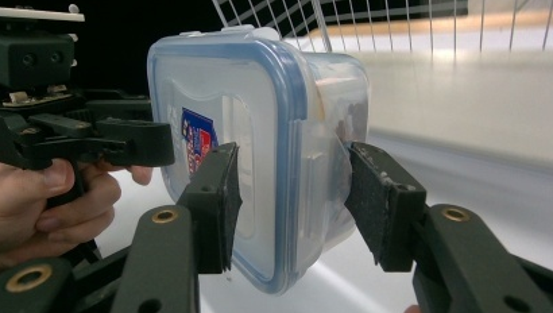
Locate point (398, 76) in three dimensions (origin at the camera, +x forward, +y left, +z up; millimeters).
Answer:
(342, -143, 94)

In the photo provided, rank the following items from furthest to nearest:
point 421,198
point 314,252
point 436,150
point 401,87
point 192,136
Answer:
1. point 401,87
2. point 436,150
3. point 192,136
4. point 314,252
5. point 421,198

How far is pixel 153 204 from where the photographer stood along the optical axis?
1.160 ft

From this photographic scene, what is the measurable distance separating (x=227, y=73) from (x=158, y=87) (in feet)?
0.286

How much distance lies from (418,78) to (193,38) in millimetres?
276

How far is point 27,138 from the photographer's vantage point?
0.451 ft

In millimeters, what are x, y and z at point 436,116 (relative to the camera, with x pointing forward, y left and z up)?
(264, -145, 36)

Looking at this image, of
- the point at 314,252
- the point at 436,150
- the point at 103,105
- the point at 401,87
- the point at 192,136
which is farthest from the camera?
the point at 401,87

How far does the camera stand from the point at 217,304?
214 millimetres

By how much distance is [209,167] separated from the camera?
0.272 feet

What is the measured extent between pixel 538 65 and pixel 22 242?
435 mm

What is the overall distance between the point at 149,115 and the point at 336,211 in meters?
0.151

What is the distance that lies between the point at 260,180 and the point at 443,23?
0.455 meters

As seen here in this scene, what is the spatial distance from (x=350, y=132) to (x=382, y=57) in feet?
1.093

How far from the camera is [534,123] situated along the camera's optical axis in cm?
21.8

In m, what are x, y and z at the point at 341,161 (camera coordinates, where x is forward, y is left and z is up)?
(0.100, -0.022, -0.002)

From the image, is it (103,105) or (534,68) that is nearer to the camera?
(103,105)

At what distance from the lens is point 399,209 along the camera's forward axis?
0.075 m

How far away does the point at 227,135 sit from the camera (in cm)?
11.7

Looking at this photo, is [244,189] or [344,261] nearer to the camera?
[244,189]

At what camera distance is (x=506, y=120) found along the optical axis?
0.230 m

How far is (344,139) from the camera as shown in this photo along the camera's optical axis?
0.338ft

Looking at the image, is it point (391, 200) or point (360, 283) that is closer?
point (391, 200)
